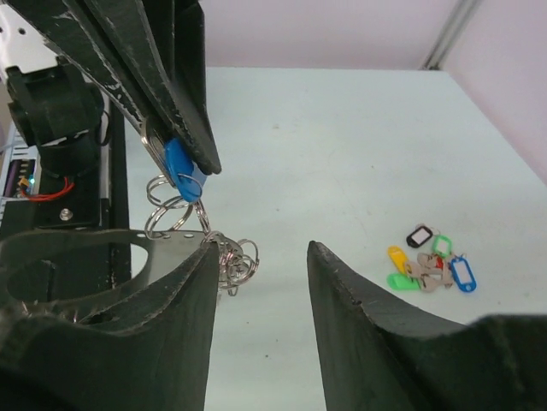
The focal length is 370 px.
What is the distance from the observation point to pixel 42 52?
14.15 inches

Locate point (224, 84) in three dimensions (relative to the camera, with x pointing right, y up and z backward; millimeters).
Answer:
(-89, 218, -662)

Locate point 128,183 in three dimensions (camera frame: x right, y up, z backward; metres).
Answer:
(-0.195, 0.029, -0.490)

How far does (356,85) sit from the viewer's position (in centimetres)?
74.1

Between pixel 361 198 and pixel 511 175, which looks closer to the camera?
pixel 361 198

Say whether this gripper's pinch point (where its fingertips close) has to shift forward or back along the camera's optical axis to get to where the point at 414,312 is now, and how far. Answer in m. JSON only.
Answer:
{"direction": "back", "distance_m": 0.070}

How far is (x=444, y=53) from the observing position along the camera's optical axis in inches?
33.77

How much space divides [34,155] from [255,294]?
34.8 cm

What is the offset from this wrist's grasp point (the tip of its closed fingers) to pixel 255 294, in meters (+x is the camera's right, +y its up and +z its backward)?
(-0.017, -0.085, -0.279)

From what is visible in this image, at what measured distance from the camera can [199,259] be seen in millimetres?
117

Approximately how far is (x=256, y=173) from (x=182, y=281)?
453 millimetres

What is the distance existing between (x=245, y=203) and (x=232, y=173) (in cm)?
5.7

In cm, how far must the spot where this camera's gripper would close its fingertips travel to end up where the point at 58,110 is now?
33.2

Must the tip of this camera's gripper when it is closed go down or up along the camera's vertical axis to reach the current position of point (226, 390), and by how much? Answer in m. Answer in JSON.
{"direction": "down", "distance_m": 0.165}

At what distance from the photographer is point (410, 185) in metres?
0.59

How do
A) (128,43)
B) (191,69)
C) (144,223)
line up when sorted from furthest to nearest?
(144,223) → (191,69) → (128,43)

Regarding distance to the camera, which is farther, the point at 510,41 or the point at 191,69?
the point at 510,41

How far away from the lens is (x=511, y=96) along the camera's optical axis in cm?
71.7

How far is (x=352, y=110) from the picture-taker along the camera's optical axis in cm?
68.6

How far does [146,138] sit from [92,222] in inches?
13.83

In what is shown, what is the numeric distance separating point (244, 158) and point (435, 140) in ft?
1.20

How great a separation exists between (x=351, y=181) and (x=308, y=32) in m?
0.37

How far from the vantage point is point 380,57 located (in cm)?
85.4

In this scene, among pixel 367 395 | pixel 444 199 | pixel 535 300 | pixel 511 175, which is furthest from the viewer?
pixel 511 175

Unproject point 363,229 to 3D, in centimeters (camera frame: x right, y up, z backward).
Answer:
(12.6, -3.3, -52.0)

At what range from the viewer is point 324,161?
588 mm
